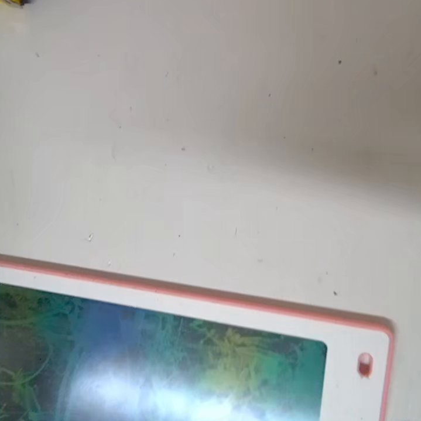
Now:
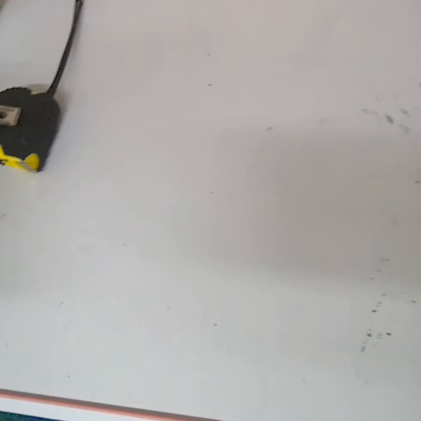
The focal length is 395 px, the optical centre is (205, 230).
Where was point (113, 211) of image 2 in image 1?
[161, 84]
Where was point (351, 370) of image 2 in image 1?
out of view
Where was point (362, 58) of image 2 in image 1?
out of view
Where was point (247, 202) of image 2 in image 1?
[409, 82]
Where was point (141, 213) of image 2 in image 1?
[209, 92]
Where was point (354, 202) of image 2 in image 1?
out of view
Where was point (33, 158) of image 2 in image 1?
out of view
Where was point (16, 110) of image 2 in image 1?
out of view
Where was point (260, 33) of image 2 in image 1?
out of view
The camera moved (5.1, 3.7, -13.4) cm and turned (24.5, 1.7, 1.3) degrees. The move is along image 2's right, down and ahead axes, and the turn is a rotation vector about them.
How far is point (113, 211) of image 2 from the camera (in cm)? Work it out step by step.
Match in image 1: (161, 84)
Lens distortion: small, but non-square pixels can throw off triangulation
Depth by eye ≈ 34.9 cm
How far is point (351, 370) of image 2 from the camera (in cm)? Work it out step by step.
Match in image 1: out of view, so can't triangulate
Depth by eye ≈ 26.9 cm
